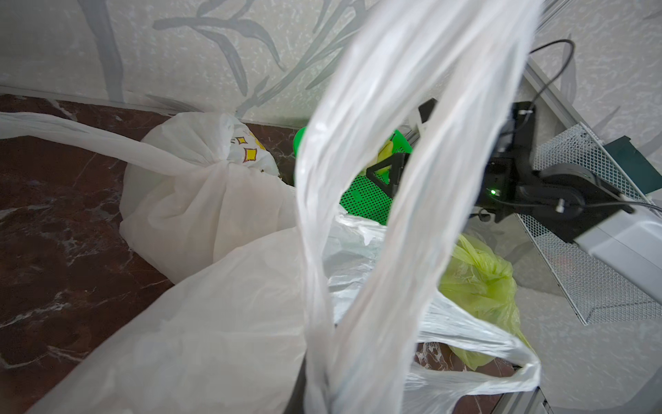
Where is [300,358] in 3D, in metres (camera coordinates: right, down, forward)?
(-0.025, 0.124, 0.201)

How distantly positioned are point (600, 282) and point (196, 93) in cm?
88.6

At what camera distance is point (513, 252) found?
65.4 centimetres

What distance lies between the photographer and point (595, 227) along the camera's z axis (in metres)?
0.242

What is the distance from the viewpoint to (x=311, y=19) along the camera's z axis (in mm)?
408

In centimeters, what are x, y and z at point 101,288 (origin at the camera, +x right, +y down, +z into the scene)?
(-27.5, 9.4, 28.0)

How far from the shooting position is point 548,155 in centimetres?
51.6

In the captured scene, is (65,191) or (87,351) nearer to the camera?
(87,351)

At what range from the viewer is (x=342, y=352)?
0.076 metres

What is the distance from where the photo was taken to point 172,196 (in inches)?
10.27

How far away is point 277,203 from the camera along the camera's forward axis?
0.310 metres

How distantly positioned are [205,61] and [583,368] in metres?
1.037

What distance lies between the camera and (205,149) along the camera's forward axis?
0.291 m

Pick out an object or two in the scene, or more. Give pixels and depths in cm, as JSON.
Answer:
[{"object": "knotted white bag", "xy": [201, 200], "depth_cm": 26.6}]

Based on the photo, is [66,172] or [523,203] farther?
[66,172]

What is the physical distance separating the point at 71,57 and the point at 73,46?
0.74 inches

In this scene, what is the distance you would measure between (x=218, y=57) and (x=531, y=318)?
3.090 feet
